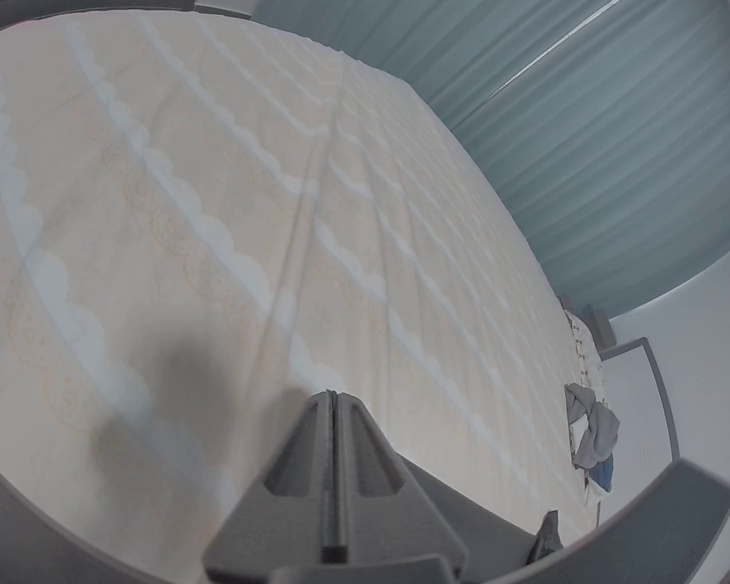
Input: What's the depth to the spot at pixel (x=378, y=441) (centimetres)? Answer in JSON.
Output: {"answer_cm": 6.9}
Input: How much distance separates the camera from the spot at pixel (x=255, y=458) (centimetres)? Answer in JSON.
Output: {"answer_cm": 9.0}
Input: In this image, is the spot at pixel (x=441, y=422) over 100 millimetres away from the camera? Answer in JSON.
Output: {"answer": true}
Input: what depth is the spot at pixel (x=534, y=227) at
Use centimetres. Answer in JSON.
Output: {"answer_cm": 135.4}
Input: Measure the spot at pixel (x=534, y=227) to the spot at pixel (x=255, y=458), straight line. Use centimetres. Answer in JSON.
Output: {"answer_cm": 171.8}
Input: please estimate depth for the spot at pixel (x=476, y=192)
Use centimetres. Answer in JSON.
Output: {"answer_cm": 62.9}
